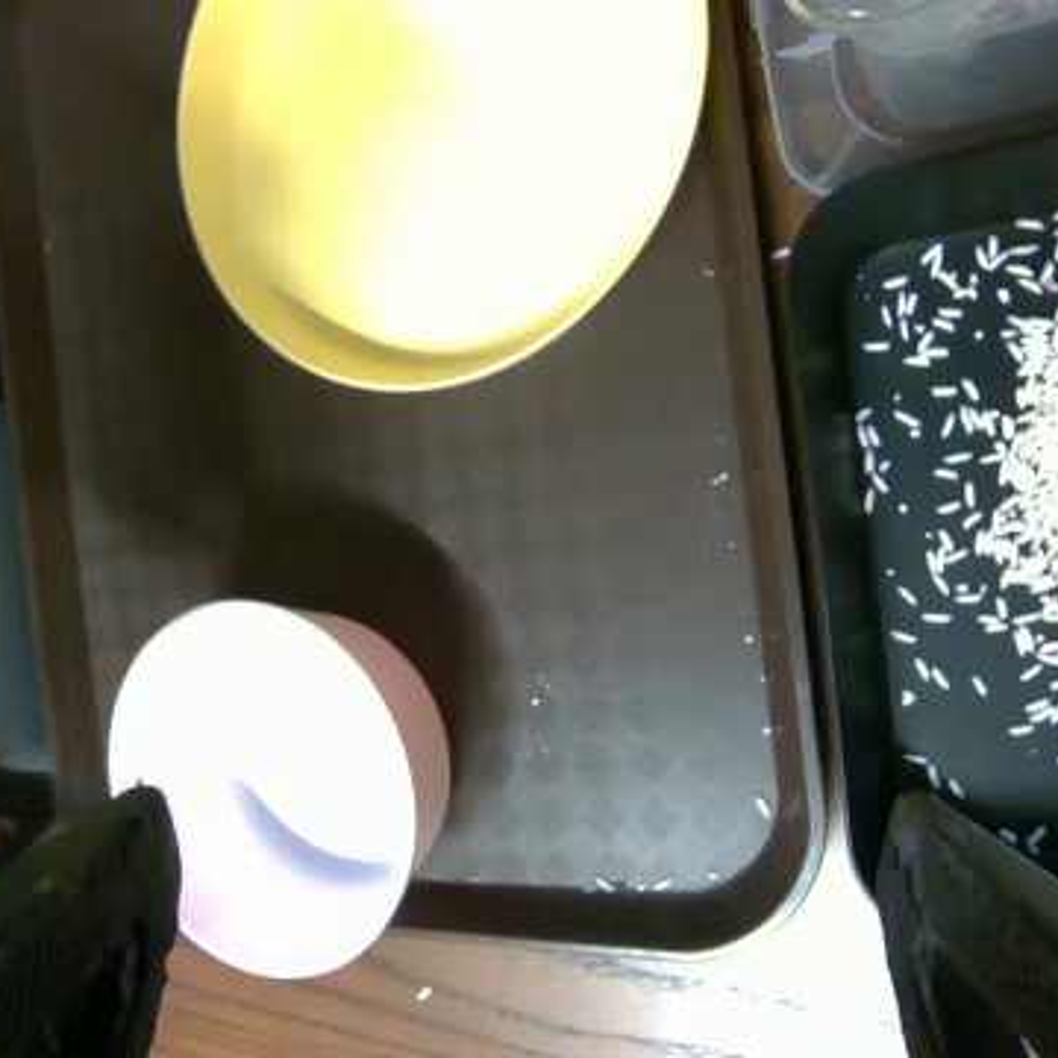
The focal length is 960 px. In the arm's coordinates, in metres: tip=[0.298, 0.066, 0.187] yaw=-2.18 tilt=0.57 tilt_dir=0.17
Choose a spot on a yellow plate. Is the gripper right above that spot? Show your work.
Yellow plate: at (439, 142)
Spot straight below the gripper: (796, 627)
Gap right in the picture ≈ -0.113 m
Gap up in the picture ≈ 0.150 m
Picture right, in the arm's axes = (cos(yaw), sin(yaw)) = (cos(-2.18), sin(-2.18)) = (-0.572, -0.820)
Picture up, in the arm's axes = (-sin(yaw), cos(yaw)) = (0.820, -0.572)
Move = gap right * picture right + gap up * picture up = -0.113 * (-0.572, -0.820) + 0.150 * (0.820, -0.572) = (0.188, 0.007) m
Goal = tip + move = (0.298, 0.066) + (0.188, 0.007) = (0.486, 0.073) m
Distance to move = sqrt(0.188^2 + 0.007^2) = 0.188 m
Lined up (within 0.02 m)? 0.188 >= 0.02, so no
